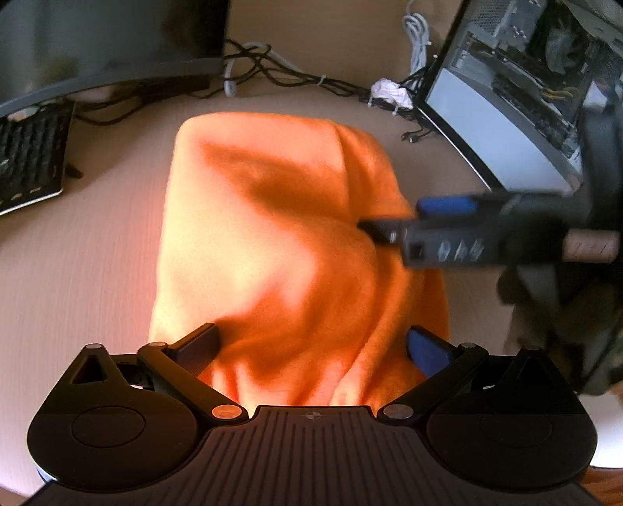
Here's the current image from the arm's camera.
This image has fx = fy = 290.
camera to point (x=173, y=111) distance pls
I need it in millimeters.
329 millimeters.
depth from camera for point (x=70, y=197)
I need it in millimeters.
It's roughly 223 millimeters from the lens.
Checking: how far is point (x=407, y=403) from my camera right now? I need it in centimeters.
Depth: 6.3 centimeters.
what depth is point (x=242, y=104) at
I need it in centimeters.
Maybe 36.4 centimeters.
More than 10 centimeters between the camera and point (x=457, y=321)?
yes
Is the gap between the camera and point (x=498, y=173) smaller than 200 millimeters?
no
